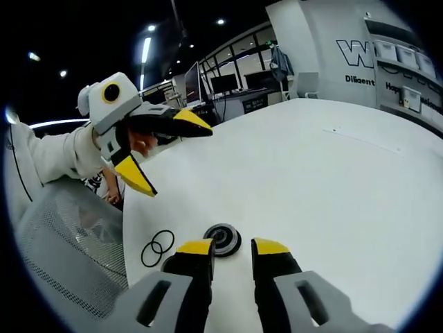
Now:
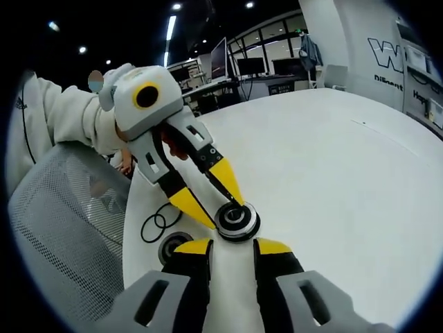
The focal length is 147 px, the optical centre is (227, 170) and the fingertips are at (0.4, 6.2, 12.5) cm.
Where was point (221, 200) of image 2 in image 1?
[209, 222]
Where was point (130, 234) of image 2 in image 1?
[131, 259]
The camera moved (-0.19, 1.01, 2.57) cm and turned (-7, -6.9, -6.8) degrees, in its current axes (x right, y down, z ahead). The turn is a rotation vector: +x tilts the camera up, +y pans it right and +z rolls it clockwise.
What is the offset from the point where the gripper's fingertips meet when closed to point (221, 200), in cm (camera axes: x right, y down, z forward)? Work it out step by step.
Match in image 1: (209, 222)
Lens distortion: small
Corrected for the turn = (209, 222) rotated by (7, 6.9, 6.8) degrees = (222, 201)
Shift in x = 222 − 221 = 1 px, too small to triangulate
Depth by eye ≈ 18.2 cm
Right of the camera ≈ -0.7 cm
Down from the camera ≈ 3.9 cm
From the fingertips = (right, down, depth) − fingertips = (-0.7, 3.9, 18.2) − (0.4, 6.2, 12.5) = (-1.1, -2.3, 5.7) cm
Between the fingers? no
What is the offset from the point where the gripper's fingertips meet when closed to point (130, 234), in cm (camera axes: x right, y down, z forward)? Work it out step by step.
Match in image 1: (131, 259)
Lens distortion: too large to triangulate
Depth by eye ≈ 16.3 cm
Right of the camera ≈ -14.0 cm
Down from the camera ≈ 9.2 cm
From the fingertips = (right, down, depth) − fingertips = (-14.0, 9.2, 16.3) − (0.4, 6.2, 12.5) = (-14.4, 3.0, 3.8) cm
Between the fingers? no
